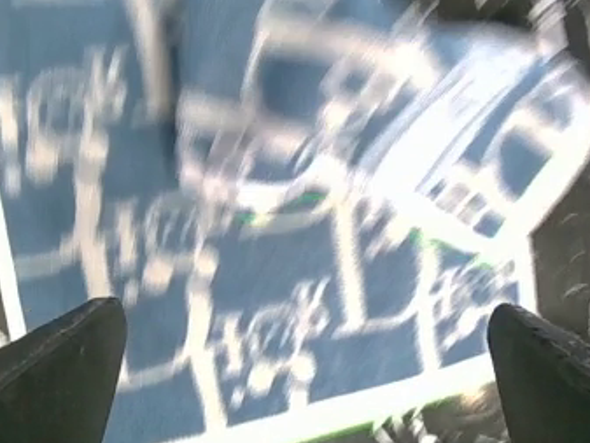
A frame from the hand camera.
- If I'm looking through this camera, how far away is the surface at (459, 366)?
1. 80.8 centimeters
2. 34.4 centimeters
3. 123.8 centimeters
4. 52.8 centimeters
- 2
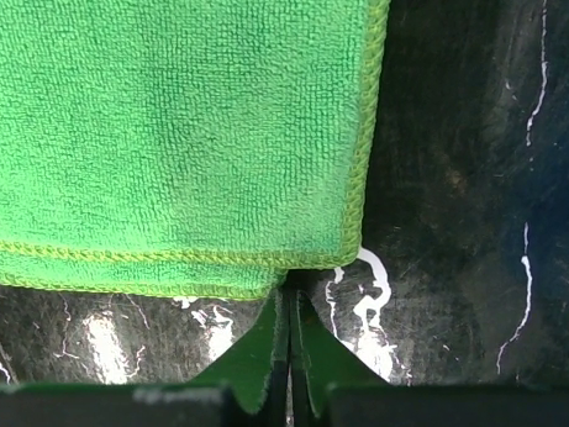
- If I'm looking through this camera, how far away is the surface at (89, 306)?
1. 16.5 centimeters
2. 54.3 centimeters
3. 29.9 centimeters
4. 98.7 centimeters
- 1
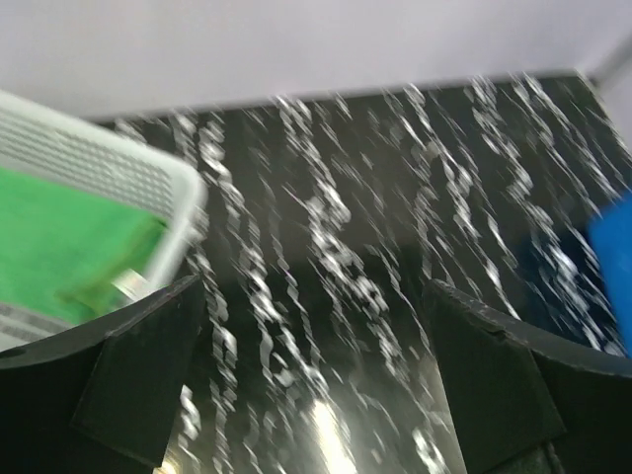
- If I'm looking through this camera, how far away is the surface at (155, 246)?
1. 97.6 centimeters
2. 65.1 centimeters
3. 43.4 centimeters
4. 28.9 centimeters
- 3
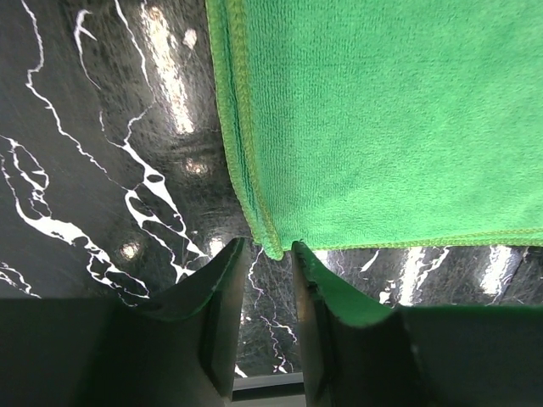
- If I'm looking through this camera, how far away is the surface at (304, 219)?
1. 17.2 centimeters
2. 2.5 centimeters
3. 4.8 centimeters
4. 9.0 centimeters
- 1
